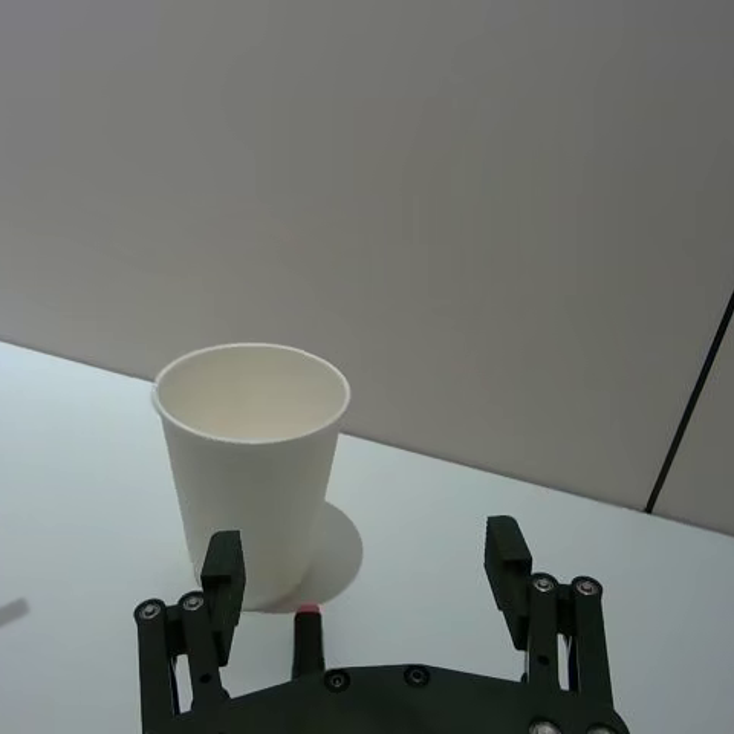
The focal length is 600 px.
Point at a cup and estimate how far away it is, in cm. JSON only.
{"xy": [254, 461], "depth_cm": 23.4}
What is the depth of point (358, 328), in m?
0.393
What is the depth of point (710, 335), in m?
0.313
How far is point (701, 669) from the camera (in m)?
0.280
